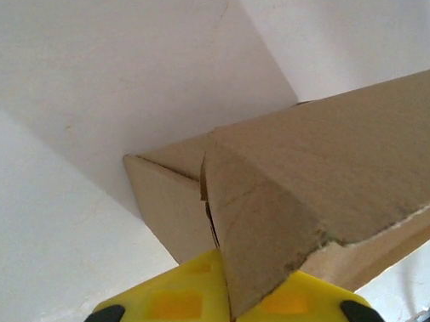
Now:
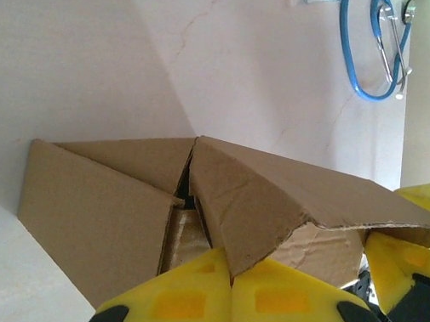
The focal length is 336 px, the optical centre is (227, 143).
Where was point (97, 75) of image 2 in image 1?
[136, 54]
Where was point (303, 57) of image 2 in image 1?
out of view
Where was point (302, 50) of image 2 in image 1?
out of view
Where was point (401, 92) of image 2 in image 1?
out of view
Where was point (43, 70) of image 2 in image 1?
[82, 58]
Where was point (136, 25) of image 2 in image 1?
out of view
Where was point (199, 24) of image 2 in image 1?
out of view
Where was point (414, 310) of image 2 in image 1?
moved
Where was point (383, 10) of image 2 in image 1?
out of view
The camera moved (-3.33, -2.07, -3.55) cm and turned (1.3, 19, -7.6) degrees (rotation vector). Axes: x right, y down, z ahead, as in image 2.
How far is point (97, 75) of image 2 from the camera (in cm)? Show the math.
Match in image 1: (136, 54)
Lens distortion: small
Corrected for the turn = (136, 54) rotated by (-1.3, -19, 7.6) degrees = (16, 28)
Shift in x = 16 - 97 = -81 px
Pixels from centre = 16 - 227 = -211 px
Depth = (focal length * move right - pixels from centre * move ahead) / shift = (336 * (-3.33) - (-211) * (-3.55)) / (-81) = (-1118.88 - 749.05) / (-81) = -1867.93 / (-81) = 23.1 cm
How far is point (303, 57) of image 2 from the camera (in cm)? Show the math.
Match in image 1: out of view, so can't triangulate
Estimated depth ≈ 40.1 cm
